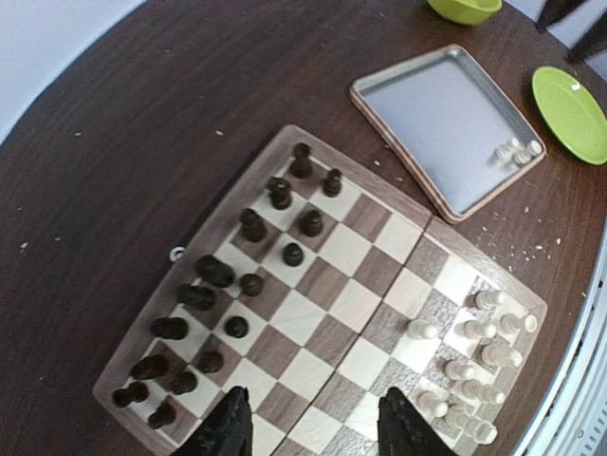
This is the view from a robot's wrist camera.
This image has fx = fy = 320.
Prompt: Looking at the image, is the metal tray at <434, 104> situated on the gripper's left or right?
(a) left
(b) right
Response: (b) right

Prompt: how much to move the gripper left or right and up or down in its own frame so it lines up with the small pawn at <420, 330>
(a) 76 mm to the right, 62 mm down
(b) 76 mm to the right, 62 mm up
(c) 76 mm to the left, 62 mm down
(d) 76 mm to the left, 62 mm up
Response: (a) 76 mm to the right, 62 mm down

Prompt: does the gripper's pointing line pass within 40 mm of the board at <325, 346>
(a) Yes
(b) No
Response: (b) No

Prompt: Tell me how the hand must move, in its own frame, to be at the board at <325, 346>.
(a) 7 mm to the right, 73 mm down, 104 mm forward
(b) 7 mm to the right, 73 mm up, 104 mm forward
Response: (a) 7 mm to the right, 73 mm down, 104 mm forward

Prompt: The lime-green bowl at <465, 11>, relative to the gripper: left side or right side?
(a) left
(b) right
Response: (b) right

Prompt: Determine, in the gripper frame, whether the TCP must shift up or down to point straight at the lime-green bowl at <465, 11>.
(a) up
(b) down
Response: (a) up

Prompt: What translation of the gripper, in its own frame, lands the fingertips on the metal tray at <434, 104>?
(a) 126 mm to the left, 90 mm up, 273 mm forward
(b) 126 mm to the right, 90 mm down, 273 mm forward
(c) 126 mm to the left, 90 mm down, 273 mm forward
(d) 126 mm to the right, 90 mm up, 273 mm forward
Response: (d) 126 mm to the right, 90 mm up, 273 mm forward

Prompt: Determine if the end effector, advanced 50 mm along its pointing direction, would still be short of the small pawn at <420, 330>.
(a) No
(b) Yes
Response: (b) Yes

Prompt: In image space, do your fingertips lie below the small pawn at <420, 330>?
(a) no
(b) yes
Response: (b) yes

